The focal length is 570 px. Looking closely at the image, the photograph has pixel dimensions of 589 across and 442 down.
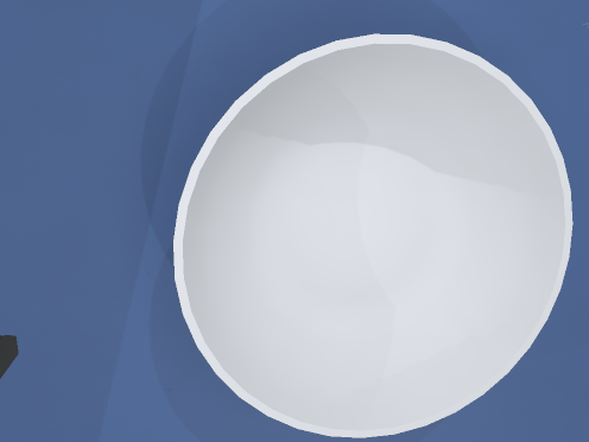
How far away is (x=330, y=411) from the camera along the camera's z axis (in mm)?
219

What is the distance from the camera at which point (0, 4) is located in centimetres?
19.2

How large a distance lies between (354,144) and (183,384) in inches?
4.74

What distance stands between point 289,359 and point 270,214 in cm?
5.7

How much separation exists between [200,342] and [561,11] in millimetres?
193

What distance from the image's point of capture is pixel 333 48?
182 millimetres

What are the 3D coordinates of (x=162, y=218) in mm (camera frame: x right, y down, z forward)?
(-51, -1, 220)

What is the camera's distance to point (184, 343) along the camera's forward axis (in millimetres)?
233

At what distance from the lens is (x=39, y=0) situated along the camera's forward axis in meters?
0.194

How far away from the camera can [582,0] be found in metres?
0.233

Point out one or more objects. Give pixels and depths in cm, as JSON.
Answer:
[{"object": "bowl", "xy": [373, 235], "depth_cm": 23.4}]

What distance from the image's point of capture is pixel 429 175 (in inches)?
9.18

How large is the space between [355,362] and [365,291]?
2.9 cm

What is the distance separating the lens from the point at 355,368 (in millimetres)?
233

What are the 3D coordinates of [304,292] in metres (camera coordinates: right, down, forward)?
(0.004, 0.029, 0.234)
